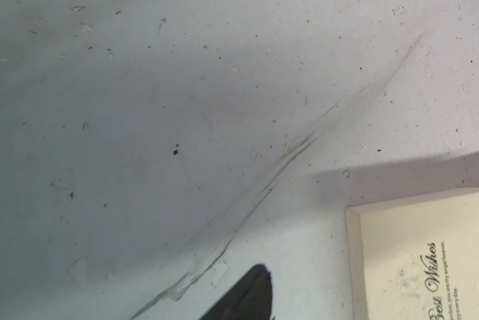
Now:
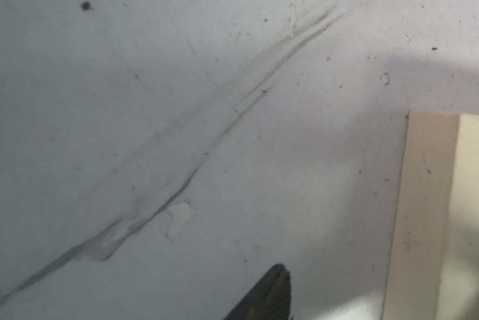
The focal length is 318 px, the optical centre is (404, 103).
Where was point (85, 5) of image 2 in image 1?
[175, 152]
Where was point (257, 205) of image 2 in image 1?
[266, 262]
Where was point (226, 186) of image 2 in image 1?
[247, 251]
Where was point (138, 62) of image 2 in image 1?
[200, 180]
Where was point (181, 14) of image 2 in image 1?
[224, 150]
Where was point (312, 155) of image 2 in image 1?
[299, 227]
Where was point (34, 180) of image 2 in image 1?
[144, 252]
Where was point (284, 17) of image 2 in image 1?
[282, 143]
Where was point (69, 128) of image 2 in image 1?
[163, 221]
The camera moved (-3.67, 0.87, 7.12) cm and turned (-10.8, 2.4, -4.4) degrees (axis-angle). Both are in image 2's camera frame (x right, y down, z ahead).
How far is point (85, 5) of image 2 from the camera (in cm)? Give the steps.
In image 1: (175, 152)
Lens distortion: small, but non-square pixels can throw off triangulation
Estimated depth ≈ 8.7 cm
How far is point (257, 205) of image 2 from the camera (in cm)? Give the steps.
In image 1: (266, 262)
Lens distortion: small, but non-square pixels can throw off triangulation
Estimated depth ≈ 10.3 cm
